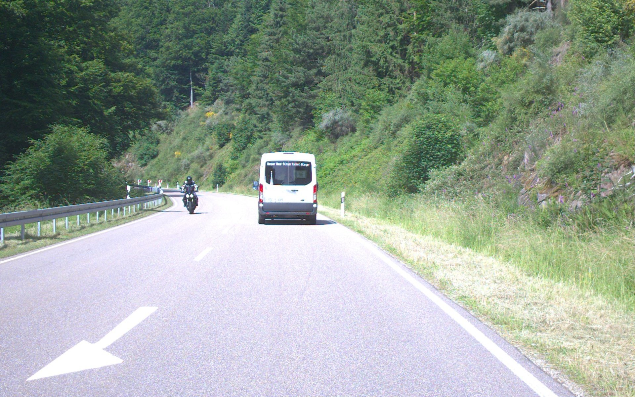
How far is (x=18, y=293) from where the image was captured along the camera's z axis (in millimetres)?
15126

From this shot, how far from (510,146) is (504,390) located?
38444 millimetres

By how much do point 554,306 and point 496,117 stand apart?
39.9 metres

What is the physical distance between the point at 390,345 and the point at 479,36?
67380mm

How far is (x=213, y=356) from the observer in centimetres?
983

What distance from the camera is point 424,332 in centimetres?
1148

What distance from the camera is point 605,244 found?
721 inches

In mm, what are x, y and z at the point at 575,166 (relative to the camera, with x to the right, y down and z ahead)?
(7153, -755, 31183)

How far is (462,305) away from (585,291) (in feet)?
6.65

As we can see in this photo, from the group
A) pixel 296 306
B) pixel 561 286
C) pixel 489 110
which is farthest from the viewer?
pixel 489 110

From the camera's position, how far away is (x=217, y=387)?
27.6 feet

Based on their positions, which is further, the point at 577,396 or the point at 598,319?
the point at 598,319

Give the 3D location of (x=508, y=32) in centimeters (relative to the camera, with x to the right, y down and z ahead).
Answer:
(1271, -1057, 7462)

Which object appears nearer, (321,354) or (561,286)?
(321,354)

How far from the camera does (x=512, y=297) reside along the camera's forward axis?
14104 mm

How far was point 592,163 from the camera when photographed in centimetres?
3081

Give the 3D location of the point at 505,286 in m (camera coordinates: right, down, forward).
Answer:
(2.70, 1.29, 16.11)

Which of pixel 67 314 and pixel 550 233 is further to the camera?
pixel 550 233

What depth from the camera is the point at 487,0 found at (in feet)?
249

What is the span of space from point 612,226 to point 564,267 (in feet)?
16.2

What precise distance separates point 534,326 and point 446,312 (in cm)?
161

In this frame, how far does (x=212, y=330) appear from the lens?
455 inches

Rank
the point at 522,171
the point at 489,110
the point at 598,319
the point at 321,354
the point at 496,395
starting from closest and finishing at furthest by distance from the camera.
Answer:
1. the point at 496,395
2. the point at 321,354
3. the point at 598,319
4. the point at 522,171
5. the point at 489,110
